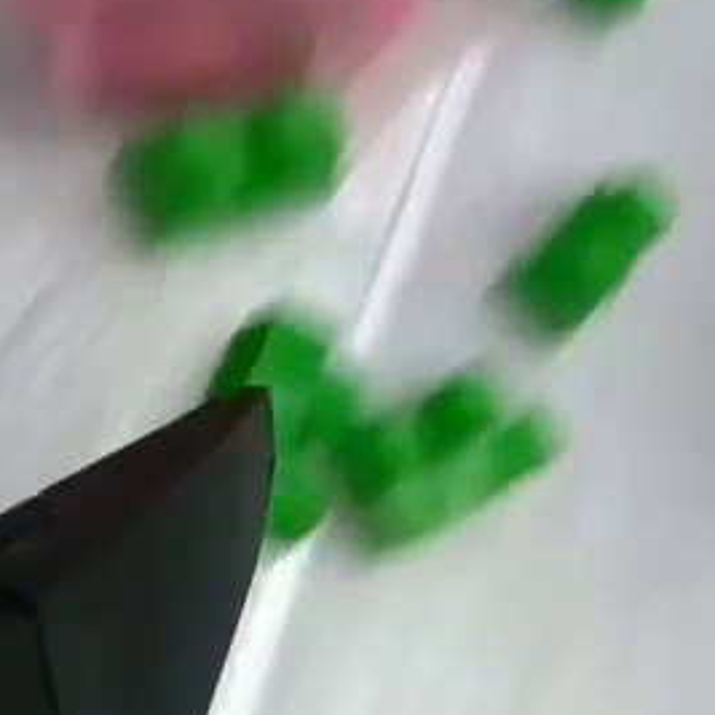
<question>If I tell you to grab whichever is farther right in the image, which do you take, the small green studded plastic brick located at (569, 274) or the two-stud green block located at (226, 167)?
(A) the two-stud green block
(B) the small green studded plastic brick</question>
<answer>B</answer>
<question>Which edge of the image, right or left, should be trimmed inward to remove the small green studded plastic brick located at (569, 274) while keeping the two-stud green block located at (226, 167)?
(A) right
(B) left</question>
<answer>A</answer>
